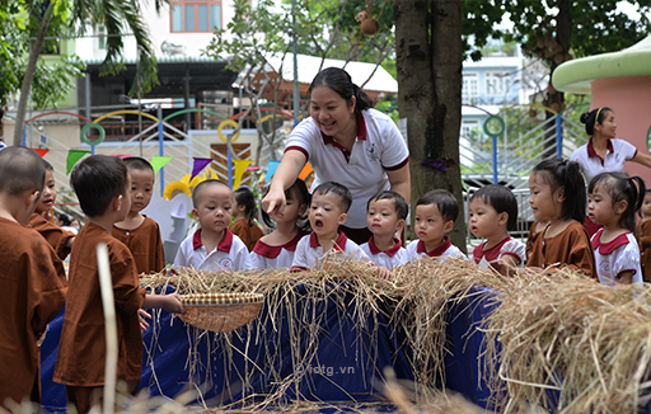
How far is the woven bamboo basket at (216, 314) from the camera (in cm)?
275.0
